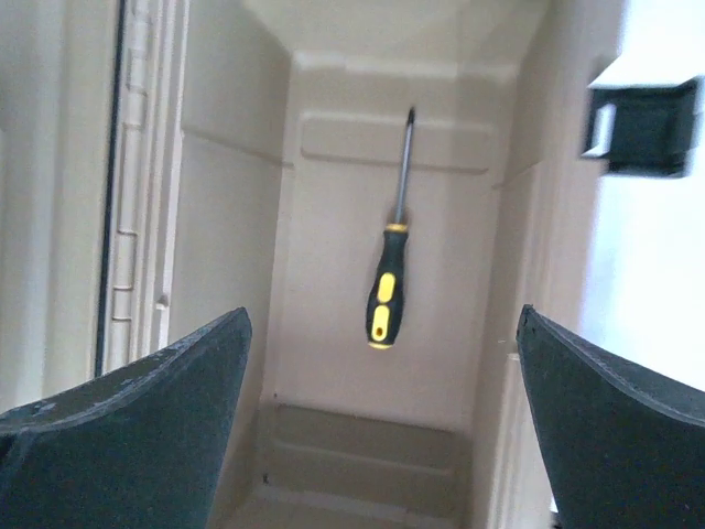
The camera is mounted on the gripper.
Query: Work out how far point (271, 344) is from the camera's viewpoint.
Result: Depth: 0.44 meters.
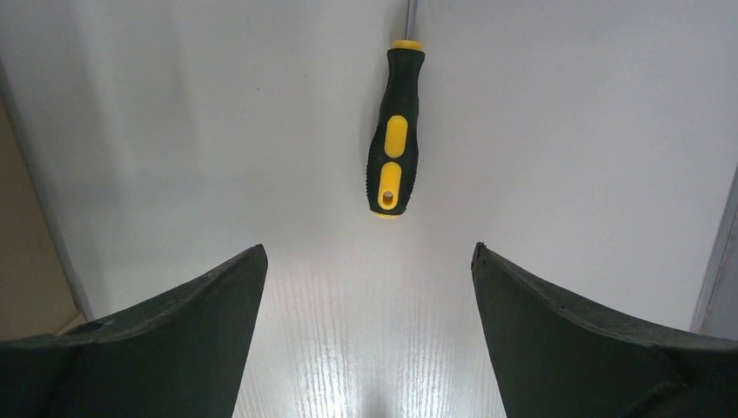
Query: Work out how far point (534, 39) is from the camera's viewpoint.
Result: Depth: 0.22 meters.
